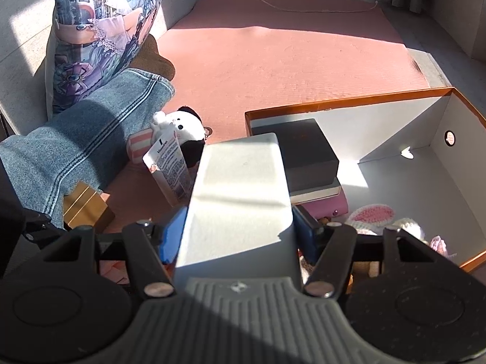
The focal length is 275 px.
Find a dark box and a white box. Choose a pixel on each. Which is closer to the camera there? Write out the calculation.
Dark box: pixel (299, 155), depth: about 25.7 cm
White box: pixel (241, 191), depth: about 13.2 cm
Depths: 13.2 < 25.7
Closer: white box
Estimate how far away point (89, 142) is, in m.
0.339
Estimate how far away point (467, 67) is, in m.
0.553
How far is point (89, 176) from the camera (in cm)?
34.0
